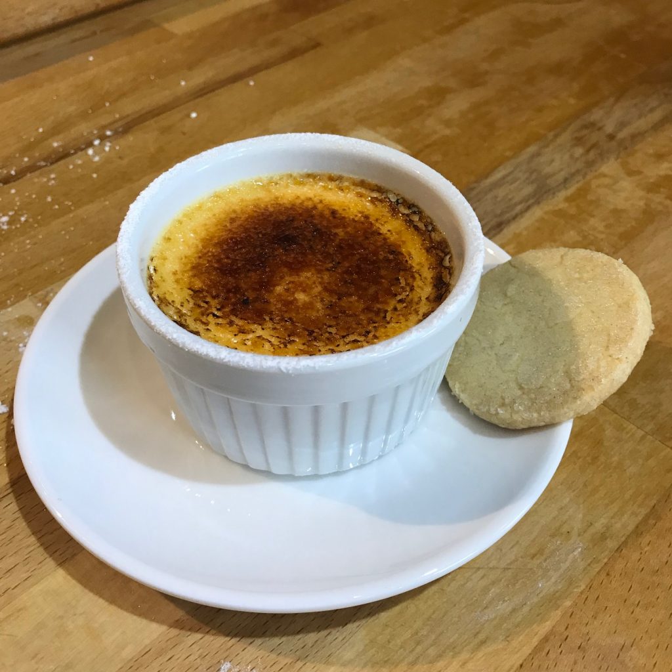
If you stretched a string from the golden brown crust seen at (300,267) straight to the white ceramic dish seen at (235,505), how long would it be? Reply in plain English.
The straight-line distance between the golden brown crust seen at (300,267) and the white ceramic dish seen at (235,505) is 65 mm.
Estimate depth: the white ceramic dish seen at (235,505). Reply in plain English.
The white ceramic dish seen at (235,505) sits 249 mm from the camera.
What's the z-distance of the white ramekin from the camera? Reply in plain English.
The depth of the white ramekin is 224 mm.
From where the camera stands, is the golden brown crust seen at (300,267) or the ramekin rim seen at (302,361) closer? Reply in plain English.
Measured from the camera, the closer of the golden brown crust seen at (300,267) and the ramekin rim seen at (302,361) is the ramekin rim.
Give me the depth of the spot at (448,445). Reply in plain English.
From the lens, the spot at (448,445) is about 260 mm away.
Is distance camera to the spot at (279,264) smaller than 600 mm?
yep
If you measured straight from the ramekin rim seen at (302,361) to the spot at (279,264) with a ruler, what would you get? Reply in plain English.
The vector from the ramekin rim seen at (302,361) to the spot at (279,264) has a length of 54 mm.
